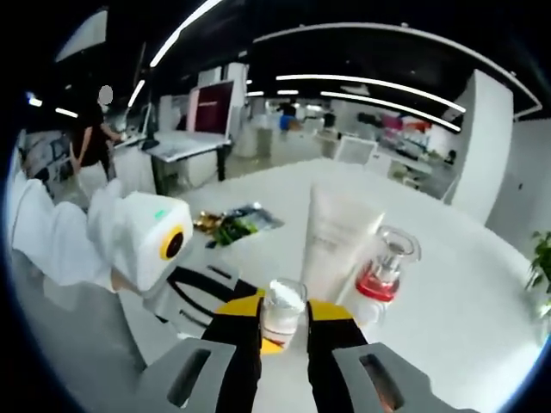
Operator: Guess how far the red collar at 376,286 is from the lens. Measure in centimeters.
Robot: Looks like 12.4 cm.
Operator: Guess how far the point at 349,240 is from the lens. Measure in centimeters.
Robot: Looks like 13.5 cm.
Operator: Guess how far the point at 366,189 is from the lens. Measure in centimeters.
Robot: Looks like 70.1 cm.
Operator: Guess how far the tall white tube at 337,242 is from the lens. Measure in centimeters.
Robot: Looks like 14.0 cm.
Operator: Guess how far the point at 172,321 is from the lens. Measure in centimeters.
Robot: Looks like 10.6 cm.
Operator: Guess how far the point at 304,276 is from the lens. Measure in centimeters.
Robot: Looks like 17.5 cm.
